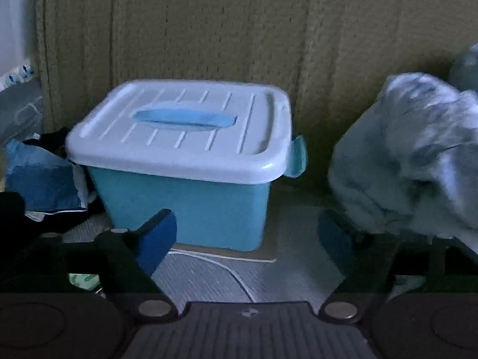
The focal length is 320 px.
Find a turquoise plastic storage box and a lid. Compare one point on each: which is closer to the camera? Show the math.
Turquoise plastic storage box: pixel (202, 151), depth ≈ 31.5 cm
Lid: pixel (221, 132), depth ≈ 35.1 cm
Depths: 31.5 < 35.1
Answer: turquoise plastic storage box
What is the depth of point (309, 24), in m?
0.463
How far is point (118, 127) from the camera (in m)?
0.355
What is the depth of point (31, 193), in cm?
40.0
